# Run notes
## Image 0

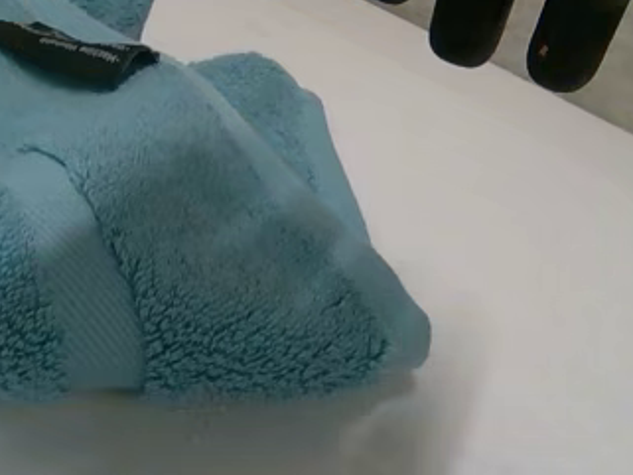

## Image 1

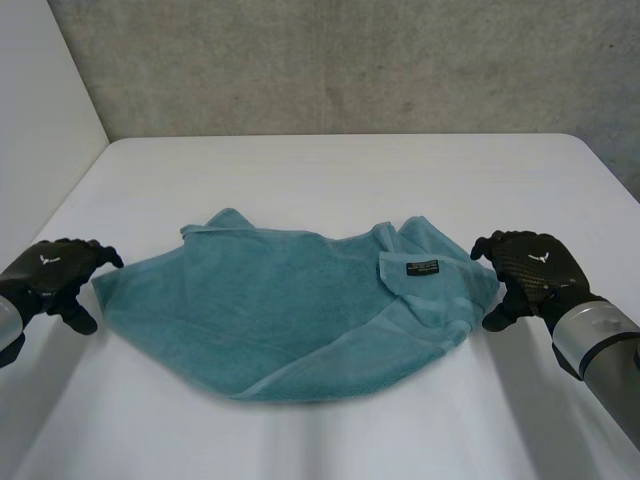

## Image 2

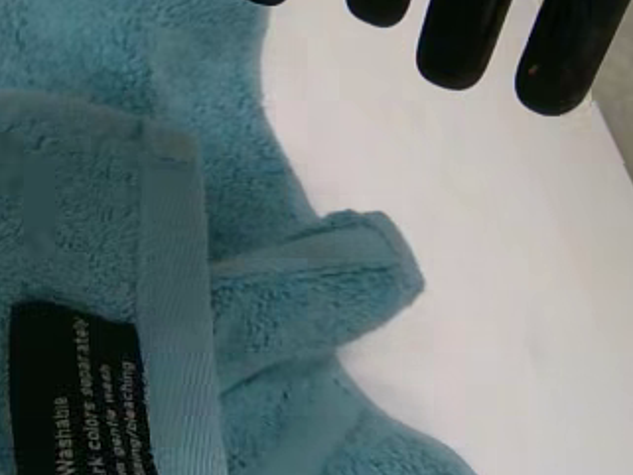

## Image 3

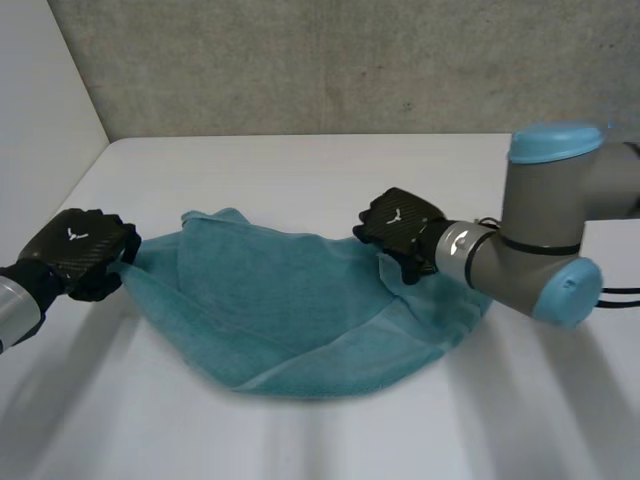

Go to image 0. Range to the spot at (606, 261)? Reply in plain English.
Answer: The spot at (606, 261) sits 515 mm from the camera.
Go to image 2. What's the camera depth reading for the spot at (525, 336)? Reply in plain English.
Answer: The depth of the spot at (525, 336) is 371 mm.
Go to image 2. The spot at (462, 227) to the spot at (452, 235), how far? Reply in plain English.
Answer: The spot at (462, 227) and the spot at (452, 235) are 13 mm apart.
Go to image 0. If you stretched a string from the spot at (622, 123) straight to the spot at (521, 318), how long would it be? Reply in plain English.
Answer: The spot at (622, 123) and the spot at (521, 318) are 294 mm apart.
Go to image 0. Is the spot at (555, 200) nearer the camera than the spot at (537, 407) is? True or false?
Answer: false
